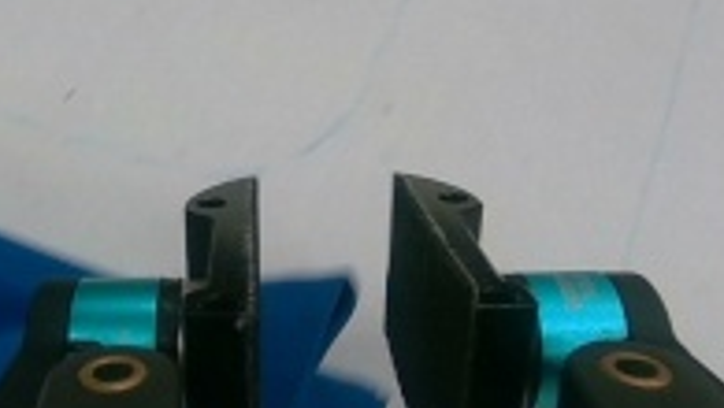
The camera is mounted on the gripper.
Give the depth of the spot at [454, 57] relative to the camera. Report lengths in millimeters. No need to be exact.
220

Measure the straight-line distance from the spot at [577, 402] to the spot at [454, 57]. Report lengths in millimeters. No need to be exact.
157

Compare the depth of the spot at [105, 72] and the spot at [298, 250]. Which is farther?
spot at [105, 72]

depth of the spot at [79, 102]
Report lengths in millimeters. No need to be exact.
214

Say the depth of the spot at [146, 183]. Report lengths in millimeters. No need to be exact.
198

